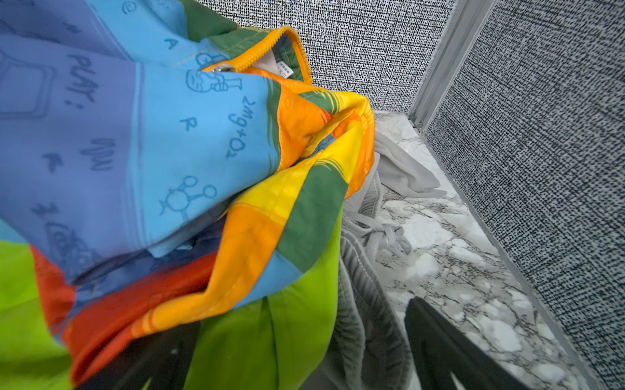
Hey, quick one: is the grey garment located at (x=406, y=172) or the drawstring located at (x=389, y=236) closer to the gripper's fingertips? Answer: the drawstring
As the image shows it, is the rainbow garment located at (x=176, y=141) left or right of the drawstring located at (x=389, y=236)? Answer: left
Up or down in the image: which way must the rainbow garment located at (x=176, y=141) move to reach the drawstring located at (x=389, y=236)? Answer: down
